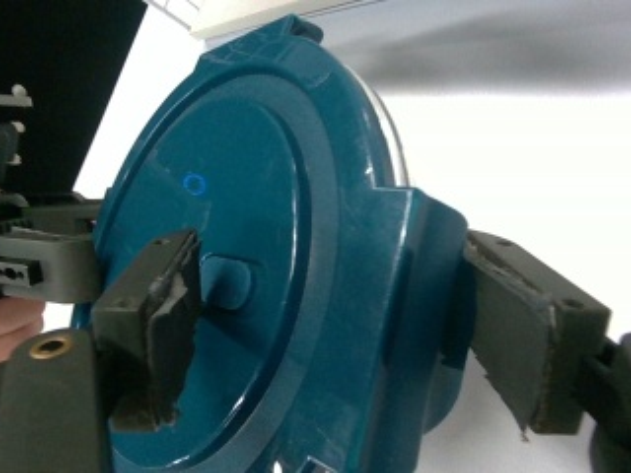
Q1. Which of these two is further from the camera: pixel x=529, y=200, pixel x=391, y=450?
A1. pixel x=529, y=200

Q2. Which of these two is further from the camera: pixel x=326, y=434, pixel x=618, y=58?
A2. pixel x=618, y=58

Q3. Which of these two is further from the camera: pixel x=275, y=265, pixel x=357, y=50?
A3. pixel x=357, y=50

